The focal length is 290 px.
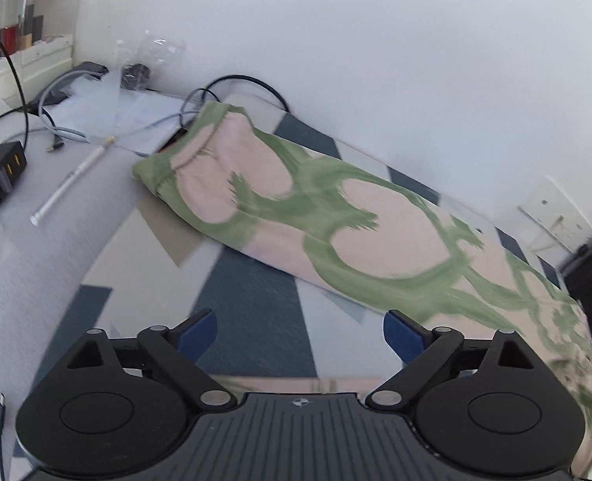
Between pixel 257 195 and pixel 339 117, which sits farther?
pixel 339 117

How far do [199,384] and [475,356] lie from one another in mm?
84

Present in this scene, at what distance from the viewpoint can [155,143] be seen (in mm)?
306

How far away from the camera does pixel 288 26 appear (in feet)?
1.039

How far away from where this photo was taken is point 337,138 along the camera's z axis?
0.436 meters

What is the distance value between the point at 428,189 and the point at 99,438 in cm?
51.4

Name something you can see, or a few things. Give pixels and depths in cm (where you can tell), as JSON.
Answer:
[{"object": "patterned tablecloth", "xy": [255, 294], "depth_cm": 23.1}, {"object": "black charger", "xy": [8, 166]}, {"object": "green hem", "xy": [157, 172], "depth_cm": 24.5}, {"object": "white stick", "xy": [68, 181], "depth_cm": 18.8}]

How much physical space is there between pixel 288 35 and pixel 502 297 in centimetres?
47.5

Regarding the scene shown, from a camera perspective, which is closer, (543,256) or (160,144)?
(160,144)

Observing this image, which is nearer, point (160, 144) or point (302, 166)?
point (160, 144)

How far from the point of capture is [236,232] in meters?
0.251

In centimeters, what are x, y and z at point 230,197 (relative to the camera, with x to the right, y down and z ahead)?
(-6.4, -4.2, 27.9)

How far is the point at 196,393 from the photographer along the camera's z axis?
0.061 m

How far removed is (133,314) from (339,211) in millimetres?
233

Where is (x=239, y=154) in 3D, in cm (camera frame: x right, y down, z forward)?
(-6.6, -10.1, 33.0)

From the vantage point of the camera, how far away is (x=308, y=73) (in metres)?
0.366

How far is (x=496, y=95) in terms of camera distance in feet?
1.060

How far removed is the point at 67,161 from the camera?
0.215 meters
